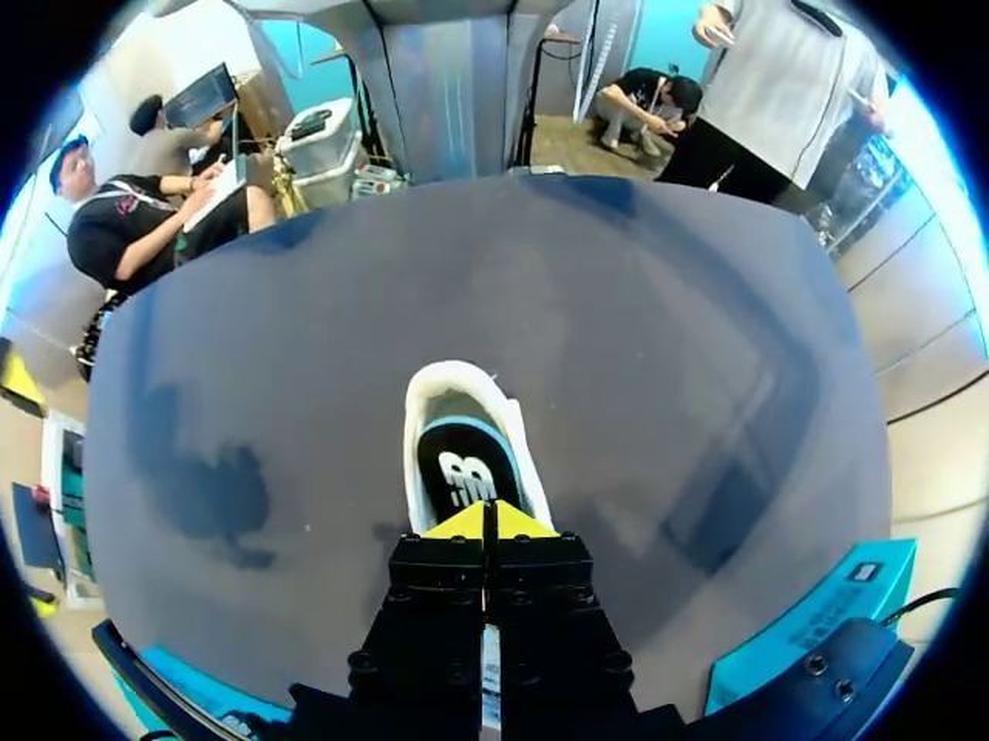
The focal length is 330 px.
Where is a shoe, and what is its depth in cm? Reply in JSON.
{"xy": [465, 456], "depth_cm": 18.0}
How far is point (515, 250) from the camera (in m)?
0.337
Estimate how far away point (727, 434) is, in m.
0.271
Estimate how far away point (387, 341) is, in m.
0.301
